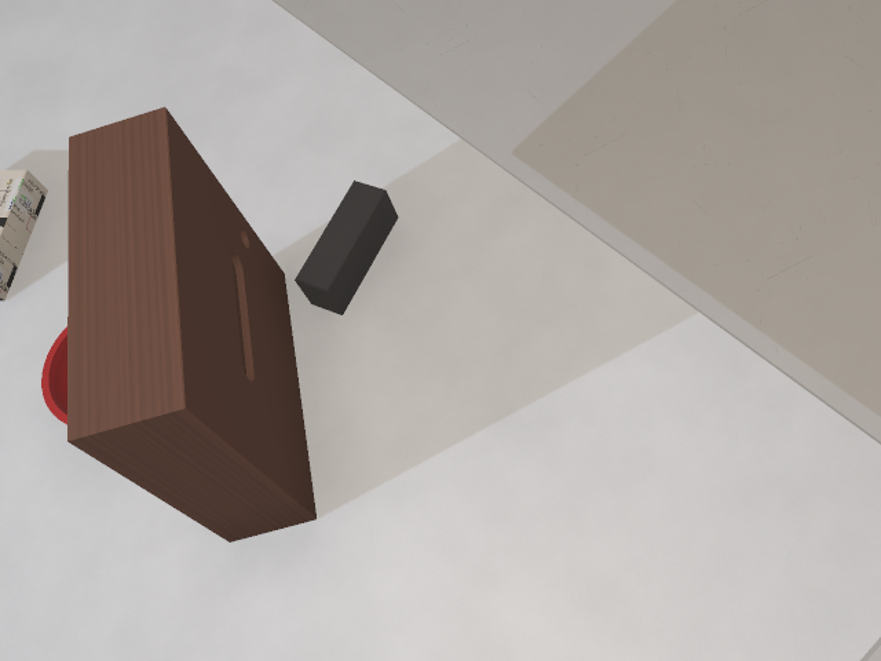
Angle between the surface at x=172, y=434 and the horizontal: 90°
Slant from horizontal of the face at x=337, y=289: 90°
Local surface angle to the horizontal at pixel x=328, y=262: 0°
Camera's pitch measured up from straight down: 30°
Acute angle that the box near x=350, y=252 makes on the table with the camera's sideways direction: 63°
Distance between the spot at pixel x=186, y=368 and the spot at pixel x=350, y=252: 6.4 inches
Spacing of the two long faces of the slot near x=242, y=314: 0.5 inches
